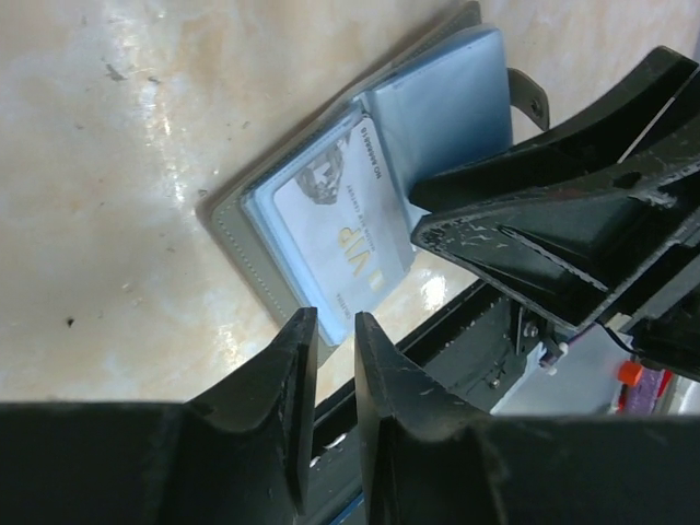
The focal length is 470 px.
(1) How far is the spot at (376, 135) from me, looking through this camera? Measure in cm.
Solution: The spot at (376, 135) sits about 19.7 centimeters away.
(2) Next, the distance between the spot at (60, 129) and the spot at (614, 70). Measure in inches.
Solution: My estimate is 15.7 inches.
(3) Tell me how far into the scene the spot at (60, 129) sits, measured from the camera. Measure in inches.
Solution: Its depth is about 5.0 inches.
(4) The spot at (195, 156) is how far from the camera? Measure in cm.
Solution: Estimated at 15.7 centimeters.
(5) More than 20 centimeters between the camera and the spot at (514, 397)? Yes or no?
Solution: Yes.
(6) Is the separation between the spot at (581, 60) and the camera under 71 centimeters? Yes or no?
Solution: Yes.
